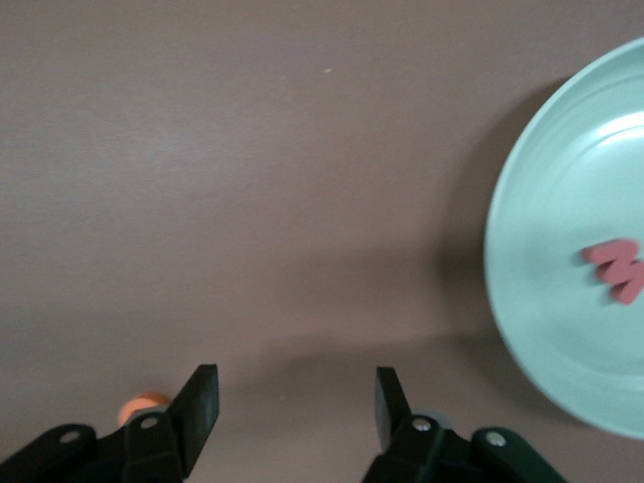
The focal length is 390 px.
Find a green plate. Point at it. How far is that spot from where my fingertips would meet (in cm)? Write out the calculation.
Where the fingertips would meet: pixel (298, 384), depth: about 16.4 cm
Green plate: pixel (569, 195), depth: about 20.3 cm
Ahead = object depth - fingertip depth = 20.3 - 16.4 = 3.9 cm
Right of the fingertips: about 13.9 cm
Down from the fingertips: about -8.5 cm
Straight-line distance = sqrt(ahead^2 + right^2 + down^2) = sqrt(3.9^2 + 13.9^2 + (-8.5)^2) = 16.8 cm
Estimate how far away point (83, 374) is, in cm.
22.0
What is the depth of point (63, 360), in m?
0.220
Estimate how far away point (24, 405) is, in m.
0.222
